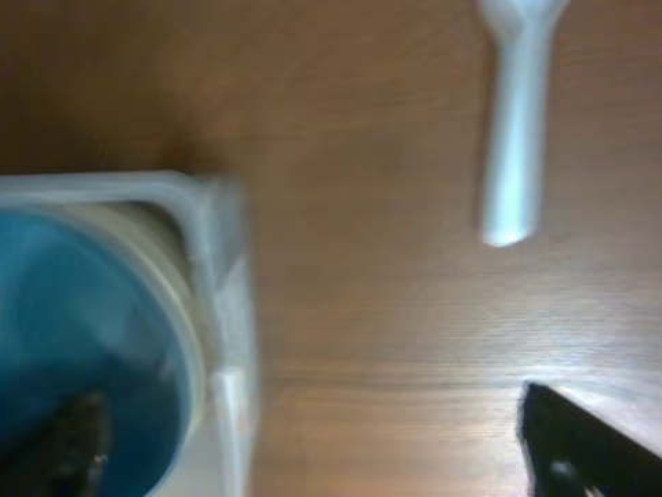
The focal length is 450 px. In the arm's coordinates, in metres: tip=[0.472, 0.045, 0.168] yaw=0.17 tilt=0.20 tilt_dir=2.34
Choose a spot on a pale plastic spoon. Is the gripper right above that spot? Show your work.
Pale plastic spoon: pixel (522, 20)
Spot straight below the gripper: (337, 228)
Error right in the image: about 0.087 m
Error up in the image: about 0.109 m
Image right, in the arm's axes = (cos(yaw), sin(yaw)) = (cos(0.17), sin(0.17)) = (0.986, 0.169)
Image up, in the arm's axes = (-sin(yaw), cos(yaw)) = (-0.169, 0.986)
Move = error right * image right + error up * image up = 0.087 * (0.986, 0.169) + 0.109 * (-0.169, 0.986) = (0.067, 0.122) m
Target = tip + move = (0.472, 0.045) + (0.067, 0.122) = (0.539, 0.167) m
Length of the move = sqrt(0.067^2 + 0.122^2) = 0.139 m
Lined up (within 0.02 m)? 0.139 >= 0.02, so no
